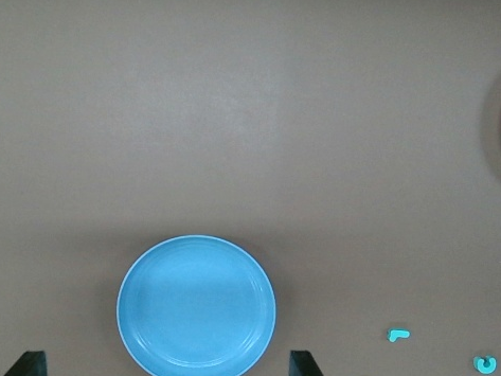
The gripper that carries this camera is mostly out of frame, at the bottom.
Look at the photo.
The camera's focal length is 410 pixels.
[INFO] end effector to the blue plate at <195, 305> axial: 36 centimeters
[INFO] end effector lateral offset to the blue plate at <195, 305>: right: 1 centimeter
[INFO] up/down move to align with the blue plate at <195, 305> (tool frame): down: 10 centimeters
